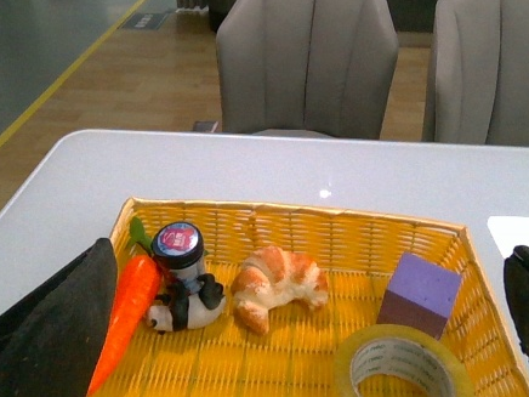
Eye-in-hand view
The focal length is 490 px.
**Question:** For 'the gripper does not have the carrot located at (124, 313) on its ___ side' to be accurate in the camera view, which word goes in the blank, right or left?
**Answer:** Right

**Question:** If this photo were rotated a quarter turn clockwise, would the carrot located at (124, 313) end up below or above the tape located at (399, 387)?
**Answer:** Above

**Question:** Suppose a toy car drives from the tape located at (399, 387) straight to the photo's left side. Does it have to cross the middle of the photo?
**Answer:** Yes

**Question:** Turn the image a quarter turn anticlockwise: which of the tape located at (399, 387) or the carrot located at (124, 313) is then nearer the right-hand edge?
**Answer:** The tape

